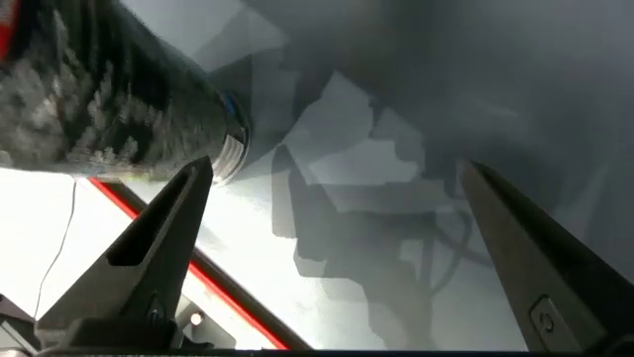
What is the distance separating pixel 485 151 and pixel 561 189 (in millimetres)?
52

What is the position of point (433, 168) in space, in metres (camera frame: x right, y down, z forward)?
(0.077, -0.006, 0.211)

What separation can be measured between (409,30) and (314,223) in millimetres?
148

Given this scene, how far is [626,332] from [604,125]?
20.7 cm

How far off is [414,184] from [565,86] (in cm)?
12.2

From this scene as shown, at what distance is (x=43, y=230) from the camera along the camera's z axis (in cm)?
23.6

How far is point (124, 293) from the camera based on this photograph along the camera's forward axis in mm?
67

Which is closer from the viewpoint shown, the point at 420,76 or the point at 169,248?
the point at 169,248

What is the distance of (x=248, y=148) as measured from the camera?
8.40 inches

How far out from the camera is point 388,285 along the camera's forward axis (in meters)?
0.203

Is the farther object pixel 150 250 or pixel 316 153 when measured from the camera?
pixel 316 153

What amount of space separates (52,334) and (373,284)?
17.2 cm

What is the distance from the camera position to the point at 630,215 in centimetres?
19.9

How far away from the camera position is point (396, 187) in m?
0.210

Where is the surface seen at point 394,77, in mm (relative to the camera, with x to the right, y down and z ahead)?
(54, -68, 219)

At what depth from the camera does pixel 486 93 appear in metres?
0.215

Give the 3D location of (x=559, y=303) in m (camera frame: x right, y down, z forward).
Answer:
(0.055, 0.029, 0.072)

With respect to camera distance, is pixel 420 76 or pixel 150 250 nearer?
pixel 150 250

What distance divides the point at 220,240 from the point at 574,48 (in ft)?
0.887

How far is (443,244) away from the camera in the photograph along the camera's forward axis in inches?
8.05

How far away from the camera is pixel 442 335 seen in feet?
0.649
